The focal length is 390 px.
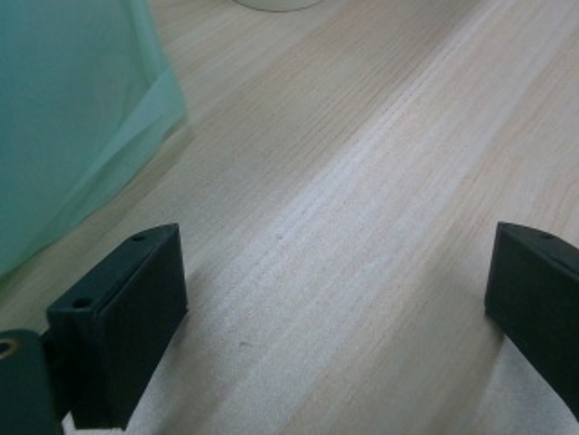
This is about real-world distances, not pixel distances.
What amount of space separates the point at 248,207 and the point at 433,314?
0.059m

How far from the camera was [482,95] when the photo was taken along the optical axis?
139 millimetres

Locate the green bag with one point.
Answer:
[22,136]

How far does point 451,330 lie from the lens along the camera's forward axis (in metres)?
0.098

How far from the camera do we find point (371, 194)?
118mm

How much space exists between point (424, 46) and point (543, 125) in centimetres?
5.4

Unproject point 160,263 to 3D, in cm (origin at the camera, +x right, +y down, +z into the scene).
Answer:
(-2.5, 0.9, 7.7)

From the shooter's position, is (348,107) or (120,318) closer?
(120,318)

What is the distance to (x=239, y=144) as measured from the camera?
129mm

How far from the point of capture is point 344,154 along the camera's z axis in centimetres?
12.6

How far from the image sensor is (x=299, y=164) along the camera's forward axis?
0.124m

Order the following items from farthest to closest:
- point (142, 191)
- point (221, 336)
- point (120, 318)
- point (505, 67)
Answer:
1. point (505, 67)
2. point (142, 191)
3. point (221, 336)
4. point (120, 318)

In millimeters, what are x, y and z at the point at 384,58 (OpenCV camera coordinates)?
(37, -61, 148)

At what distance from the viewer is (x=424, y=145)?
127mm

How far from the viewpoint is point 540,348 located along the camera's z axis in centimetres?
7.3

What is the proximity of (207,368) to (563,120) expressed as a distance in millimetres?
140

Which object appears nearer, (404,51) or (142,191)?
(142,191)

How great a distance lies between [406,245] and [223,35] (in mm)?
110
